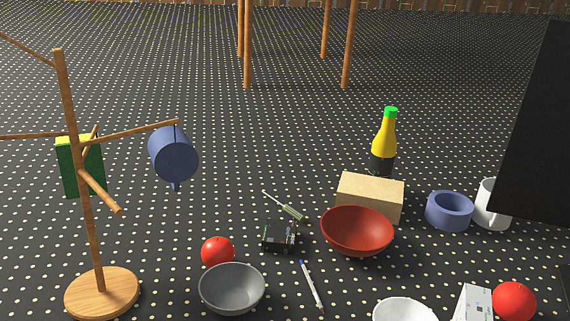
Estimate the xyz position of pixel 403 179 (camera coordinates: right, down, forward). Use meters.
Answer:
(0.319, 0.051, 1.270)

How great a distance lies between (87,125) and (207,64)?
0.685 m

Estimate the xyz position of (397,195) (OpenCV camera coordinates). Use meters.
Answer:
(0.260, 0.080, 1.088)

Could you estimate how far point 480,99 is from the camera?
1.818m

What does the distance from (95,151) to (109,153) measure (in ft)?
1.634

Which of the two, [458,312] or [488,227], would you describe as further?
[488,227]

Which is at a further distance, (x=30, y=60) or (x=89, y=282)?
(x=30, y=60)

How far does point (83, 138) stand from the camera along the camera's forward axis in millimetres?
820

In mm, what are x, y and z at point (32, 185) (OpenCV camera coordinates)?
(-616, 60, 1145)

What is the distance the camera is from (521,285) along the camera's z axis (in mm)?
846

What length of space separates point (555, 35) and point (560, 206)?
1.017 ft

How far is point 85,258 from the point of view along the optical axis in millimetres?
935

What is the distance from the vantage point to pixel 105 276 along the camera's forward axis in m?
0.877

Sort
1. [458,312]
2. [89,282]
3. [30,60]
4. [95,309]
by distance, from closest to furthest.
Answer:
[458,312] → [95,309] → [89,282] → [30,60]

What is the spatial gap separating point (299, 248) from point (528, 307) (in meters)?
0.439

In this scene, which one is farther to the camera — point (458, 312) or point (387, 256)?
point (387, 256)

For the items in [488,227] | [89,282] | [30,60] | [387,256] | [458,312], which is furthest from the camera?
[30,60]

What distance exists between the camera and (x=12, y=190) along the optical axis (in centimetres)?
112.0

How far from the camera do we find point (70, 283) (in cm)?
87.5

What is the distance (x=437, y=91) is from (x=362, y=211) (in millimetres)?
995

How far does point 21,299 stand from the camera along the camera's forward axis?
0.836 m

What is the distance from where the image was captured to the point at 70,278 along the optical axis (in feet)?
2.908

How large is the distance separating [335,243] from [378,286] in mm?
115
